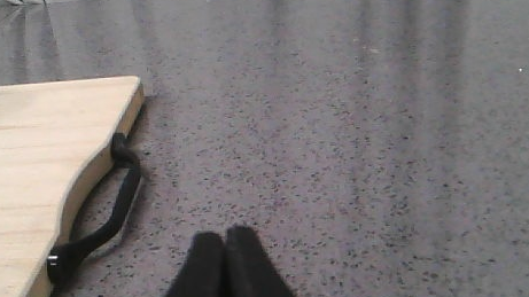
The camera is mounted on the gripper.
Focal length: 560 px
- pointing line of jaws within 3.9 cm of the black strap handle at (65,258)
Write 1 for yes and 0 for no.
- 0
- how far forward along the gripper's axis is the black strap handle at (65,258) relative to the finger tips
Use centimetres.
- Around 9.4 cm forward.
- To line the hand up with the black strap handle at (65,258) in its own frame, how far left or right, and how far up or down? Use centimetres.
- You'd move 6.5 cm left and 6.2 cm down.
